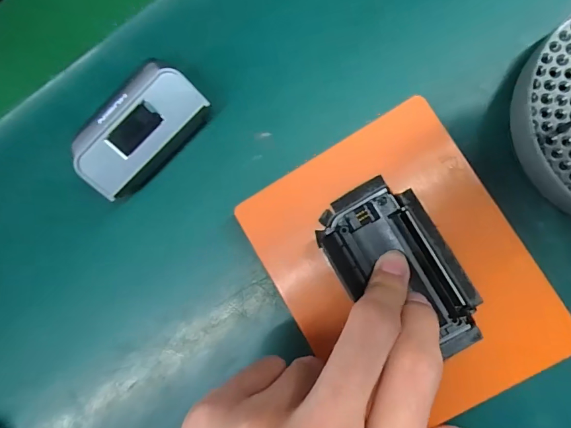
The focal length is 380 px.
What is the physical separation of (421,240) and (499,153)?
0.068 meters

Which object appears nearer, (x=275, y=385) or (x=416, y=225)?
(x=275, y=385)

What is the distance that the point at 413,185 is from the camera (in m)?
0.181

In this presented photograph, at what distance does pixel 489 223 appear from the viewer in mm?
176

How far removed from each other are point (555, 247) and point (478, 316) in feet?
0.184

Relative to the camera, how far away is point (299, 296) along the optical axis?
7.36 inches

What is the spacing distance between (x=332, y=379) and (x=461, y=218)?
0.330 ft

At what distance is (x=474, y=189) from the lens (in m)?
0.177

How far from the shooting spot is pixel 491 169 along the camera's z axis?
0.202 m

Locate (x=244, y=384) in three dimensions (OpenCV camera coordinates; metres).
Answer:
(-0.016, 0.067, 0.148)

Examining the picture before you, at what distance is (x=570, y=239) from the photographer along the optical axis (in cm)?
18.5

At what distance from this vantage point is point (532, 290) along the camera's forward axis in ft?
0.563

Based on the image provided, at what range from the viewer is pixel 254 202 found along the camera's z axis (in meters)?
0.190

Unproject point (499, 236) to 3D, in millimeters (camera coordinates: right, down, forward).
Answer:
(99, 11, 175)

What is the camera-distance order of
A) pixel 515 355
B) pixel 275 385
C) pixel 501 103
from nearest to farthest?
1. pixel 275 385
2. pixel 515 355
3. pixel 501 103

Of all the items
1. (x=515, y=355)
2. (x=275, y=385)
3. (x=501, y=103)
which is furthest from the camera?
(x=501, y=103)

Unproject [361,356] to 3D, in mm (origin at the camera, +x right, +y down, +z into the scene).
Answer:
(26, 49, 128)

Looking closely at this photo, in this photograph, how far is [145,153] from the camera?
0.656 ft

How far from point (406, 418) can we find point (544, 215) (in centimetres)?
13.1

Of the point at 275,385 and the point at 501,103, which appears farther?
the point at 501,103

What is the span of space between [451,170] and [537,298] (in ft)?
0.228
